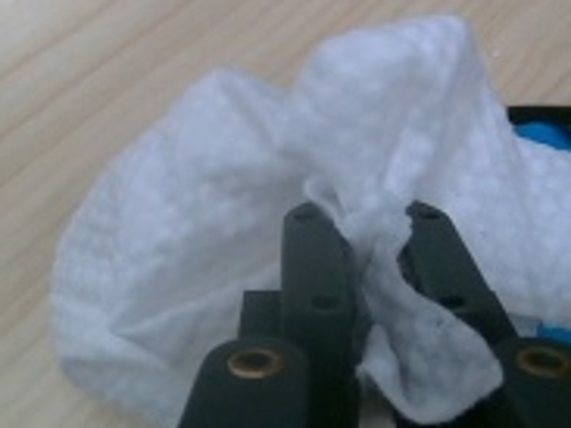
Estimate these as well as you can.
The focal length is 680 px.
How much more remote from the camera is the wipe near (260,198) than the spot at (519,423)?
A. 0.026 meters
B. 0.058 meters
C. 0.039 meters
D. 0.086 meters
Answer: B
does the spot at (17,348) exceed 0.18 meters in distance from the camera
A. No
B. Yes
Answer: A
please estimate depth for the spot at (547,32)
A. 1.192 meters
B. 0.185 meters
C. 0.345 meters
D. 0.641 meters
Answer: B
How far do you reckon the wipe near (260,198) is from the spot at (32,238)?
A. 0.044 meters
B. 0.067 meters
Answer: B
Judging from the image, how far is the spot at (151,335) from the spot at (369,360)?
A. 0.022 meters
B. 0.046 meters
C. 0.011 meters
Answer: B
